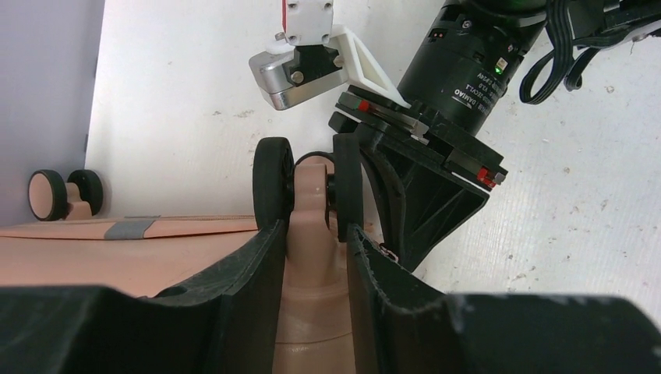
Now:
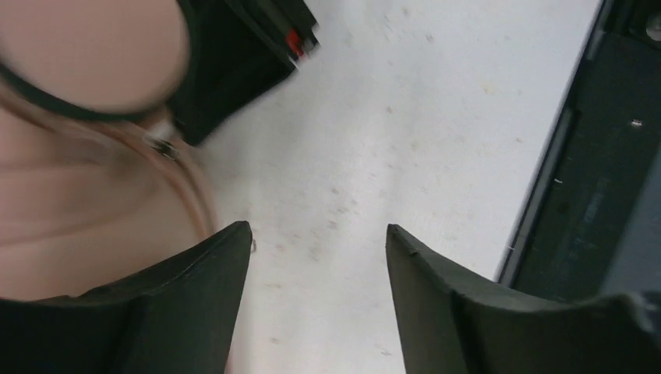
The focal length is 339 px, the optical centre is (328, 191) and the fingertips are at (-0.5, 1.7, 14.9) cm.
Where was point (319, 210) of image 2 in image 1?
[493, 275]
